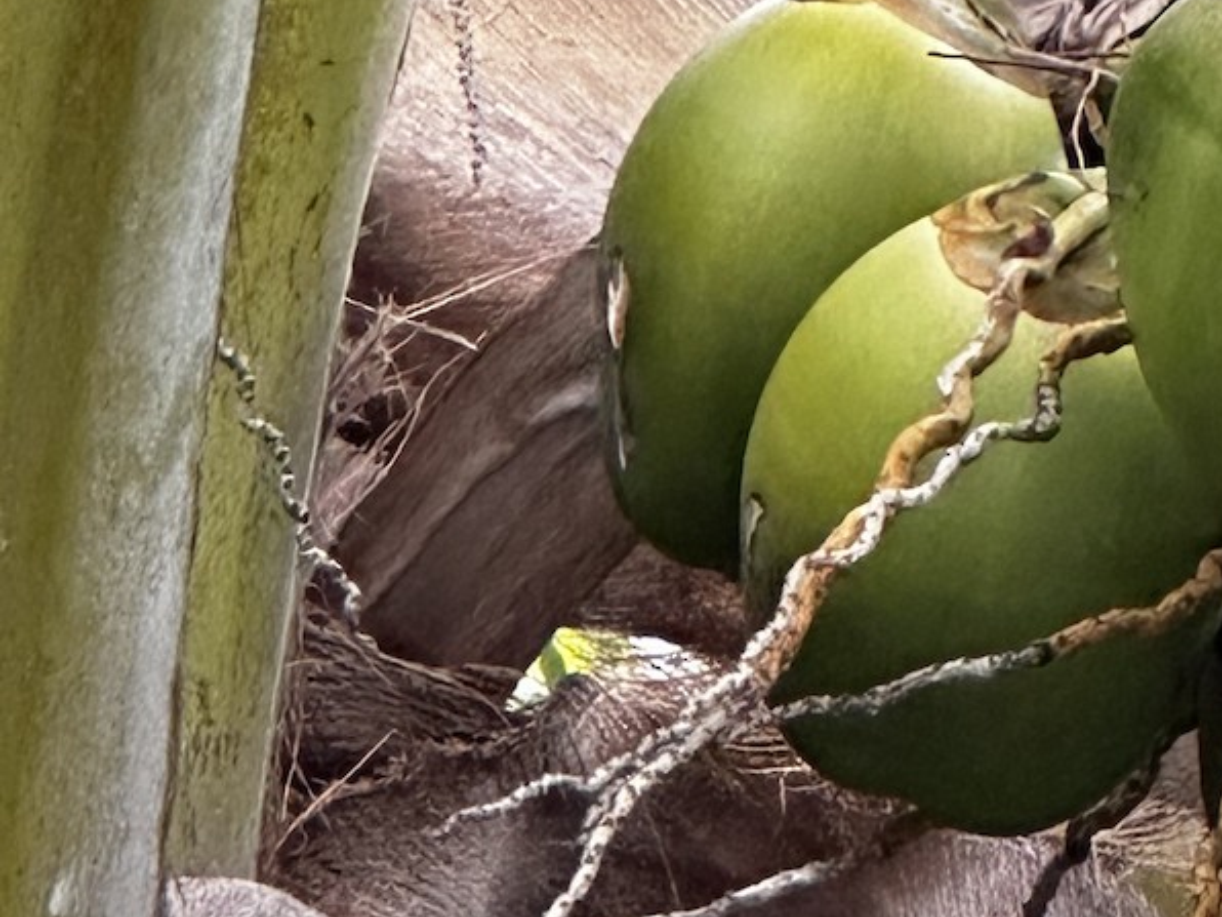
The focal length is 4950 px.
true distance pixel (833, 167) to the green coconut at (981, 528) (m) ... 0.15
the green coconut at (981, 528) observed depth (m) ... 1.66
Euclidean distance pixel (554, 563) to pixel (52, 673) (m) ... 0.50
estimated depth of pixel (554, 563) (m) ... 2.30
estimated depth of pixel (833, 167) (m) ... 1.71
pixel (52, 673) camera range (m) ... 1.84
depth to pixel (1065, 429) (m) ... 1.66
